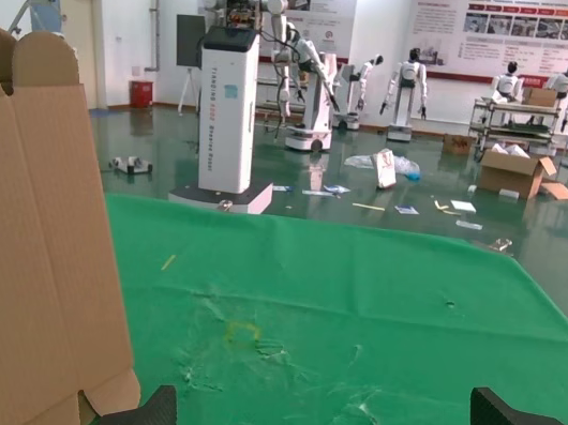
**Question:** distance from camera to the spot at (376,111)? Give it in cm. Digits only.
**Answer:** 624.8

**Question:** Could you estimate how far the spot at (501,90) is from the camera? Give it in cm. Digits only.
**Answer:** 563.5

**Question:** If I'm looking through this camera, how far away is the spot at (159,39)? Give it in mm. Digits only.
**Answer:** 6134

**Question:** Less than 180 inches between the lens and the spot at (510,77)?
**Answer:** no

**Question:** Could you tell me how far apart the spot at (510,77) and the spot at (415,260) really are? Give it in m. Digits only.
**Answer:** 6.031

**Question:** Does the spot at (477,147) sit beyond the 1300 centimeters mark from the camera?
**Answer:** no

